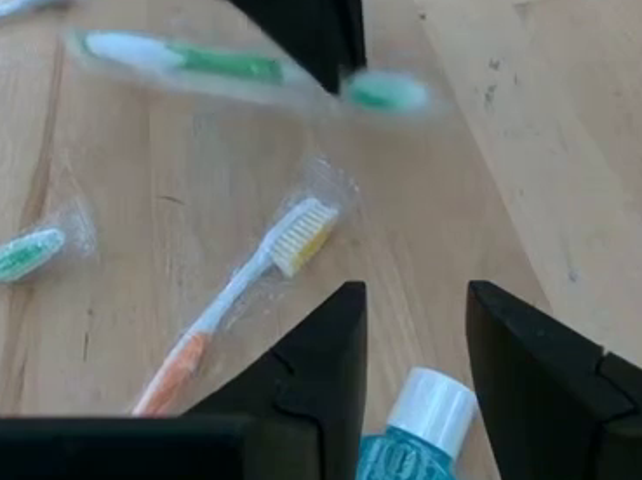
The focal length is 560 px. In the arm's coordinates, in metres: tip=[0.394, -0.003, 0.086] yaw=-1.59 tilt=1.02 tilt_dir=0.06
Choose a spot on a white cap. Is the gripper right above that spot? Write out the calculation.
White cap: pixel (434, 407)
Going straight down, the gripper lands at: (426, 408)
Error right in the image ≈ 0.002 m
Error up in the image ≈ 0.000 m
Image right, in the arm's axes = (cos(yaw), sin(yaw)) = (cos(-1.59), sin(-1.59)) = (-0.019, -1.000)
Image up, in the arm's axes = (-sin(yaw), cos(yaw)) = (1.000, -0.019)
Move = error right * image right + error up * image up = 0.002 * (-0.019, -1.000) + 0.000 * (1.000, -0.019) = (0.000, -0.002) m
New position = tip + move = (0.394, -0.003) + (0.000, -0.002) = (0.394, -0.005) m
Length of the move = sqrt(0.000^2 + (-0.002)^2) = 0.002 m
Lined up (within 0.02 m)? 0.002 < 0.02, so yes
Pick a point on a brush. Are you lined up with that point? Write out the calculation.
Brush: pixel (237, 68)
Going straight down, the gripper lands at: (426, 408)
Error right in the image ≈ -0.081 m
Error up in the image ≈ 0.170 m
Image right, in the arm's axes = (cos(yaw), sin(yaw)) = (cos(-1.59), sin(-1.59)) = (-0.019, -1.000)
Image up, in the arm's axes = (-sin(yaw), cos(yaw)) = (1.000, -0.019)
Move = error right * image right + error up * image up = -0.081 * (-0.019, -1.000) + 0.170 * (1.000, -0.019) = (0.172, 0.078) m
New position = tip + move = (0.394, -0.003) + (0.172, 0.078) = (0.566, 0.075) m
Length of the move = sqrt(0.172^2 + 0.078^2) = 0.189 m
Lined up (within 0.02 m)? 0.189 >= 0.02, so no
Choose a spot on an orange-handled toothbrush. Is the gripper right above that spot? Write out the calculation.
Orange-handled toothbrush: pixel (207, 320)
Going straight down, the gripper lands at: (426, 408)
Error right in the image ≈ -0.077 m
Error up in the image ≈ 0.039 m
Image right, in the arm's axes = (cos(yaw), sin(yaw)) = (cos(-1.59), sin(-1.59)) = (-0.019, -1.000)
Image up, in the arm's axes = (-sin(yaw), cos(yaw)) = (1.000, -0.019)
Move = error right * image right + error up * image up = -0.077 * (-0.019, -1.000) + 0.039 * (1.000, -0.019) = (0.040, 0.076) m
New position = tip + move = (0.394, -0.003) + (0.040, 0.076) = (0.434, 0.073) m
Length of the move = sqrt(0.040^2 + 0.076^2) = 0.086 m
Lined up (within 0.02 m)? 0.086 >= 0.02, so no
